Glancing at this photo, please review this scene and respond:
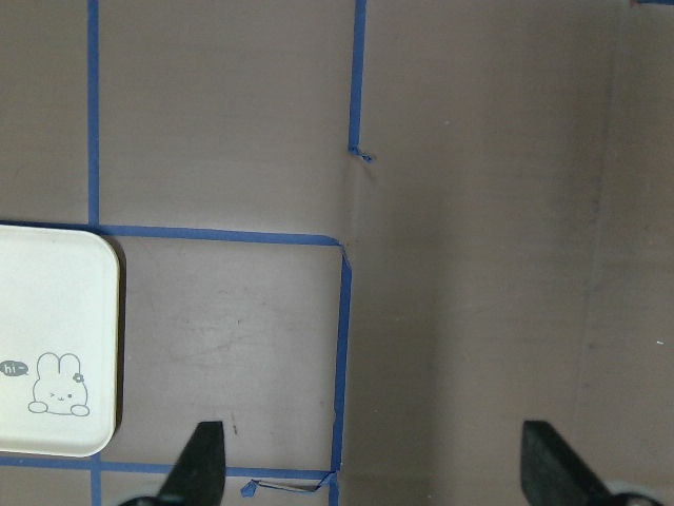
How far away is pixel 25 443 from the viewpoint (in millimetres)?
482

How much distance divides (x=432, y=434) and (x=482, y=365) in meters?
0.087

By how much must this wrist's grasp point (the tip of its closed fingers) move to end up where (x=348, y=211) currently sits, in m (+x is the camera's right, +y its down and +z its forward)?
(-0.004, -0.099, 0.303)

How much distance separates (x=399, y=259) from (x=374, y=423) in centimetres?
16.6

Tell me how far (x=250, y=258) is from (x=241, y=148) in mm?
104

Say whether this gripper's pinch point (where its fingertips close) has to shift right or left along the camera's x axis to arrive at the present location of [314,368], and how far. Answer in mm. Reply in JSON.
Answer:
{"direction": "left", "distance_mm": 37}

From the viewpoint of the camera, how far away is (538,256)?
0.472m

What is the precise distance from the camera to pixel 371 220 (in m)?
0.465

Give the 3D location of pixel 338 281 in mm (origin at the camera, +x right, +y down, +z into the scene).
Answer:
(-1, 26, 471)

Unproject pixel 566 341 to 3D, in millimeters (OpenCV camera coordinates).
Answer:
(224, 85, 483)

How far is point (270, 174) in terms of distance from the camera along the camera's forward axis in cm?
45.8

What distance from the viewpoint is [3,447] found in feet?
1.581

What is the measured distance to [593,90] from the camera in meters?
0.455

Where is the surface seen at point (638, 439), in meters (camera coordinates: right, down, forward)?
(0.306, 0.188, 0.497)

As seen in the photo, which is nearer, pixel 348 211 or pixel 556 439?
pixel 556 439

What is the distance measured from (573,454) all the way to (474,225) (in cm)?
35.9

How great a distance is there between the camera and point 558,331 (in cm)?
48.1

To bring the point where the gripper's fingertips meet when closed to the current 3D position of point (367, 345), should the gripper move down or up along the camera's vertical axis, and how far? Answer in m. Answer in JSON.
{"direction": "down", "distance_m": 0.031}

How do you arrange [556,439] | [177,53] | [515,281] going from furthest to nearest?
[515,281] → [177,53] → [556,439]

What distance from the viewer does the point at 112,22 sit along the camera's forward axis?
44.0 centimetres

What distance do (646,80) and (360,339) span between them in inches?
14.30

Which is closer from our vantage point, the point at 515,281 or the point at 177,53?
the point at 177,53

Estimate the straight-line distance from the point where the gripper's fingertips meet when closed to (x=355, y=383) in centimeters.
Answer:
33.0

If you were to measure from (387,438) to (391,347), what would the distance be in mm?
94

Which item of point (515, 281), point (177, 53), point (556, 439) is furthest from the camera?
point (515, 281)

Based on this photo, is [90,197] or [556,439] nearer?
[556,439]

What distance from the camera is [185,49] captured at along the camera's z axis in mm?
444
